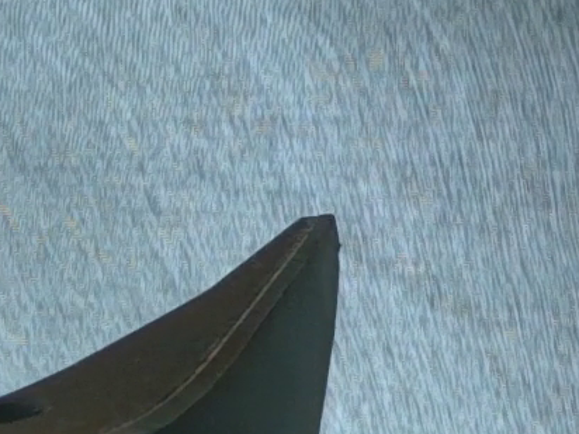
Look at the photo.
**Question:** Along the viewing direction, how far away is the surface at (295, 294) (m)? Answer in a sentence.
**Answer:** In camera coordinates, the surface at (295, 294) has a depth of 0.116 m.

**Question:** Who's closer to the camera, the surface at (172, 173) or the surface at (287, 59)? Answer in a sentence.
**Answer:** Depth-wise, of the surface at (172, 173) and the surface at (287, 59), the nearer is the surface at (287, 59).

**Question:** Quick check: how far is the surface at (62, 309) from the surface at (574, 252) (m)? Answer in a sentence.
**Answer:** The actual distance between the surface at (62, 309) and the surface at (574, 252) is close to 0.169 m.

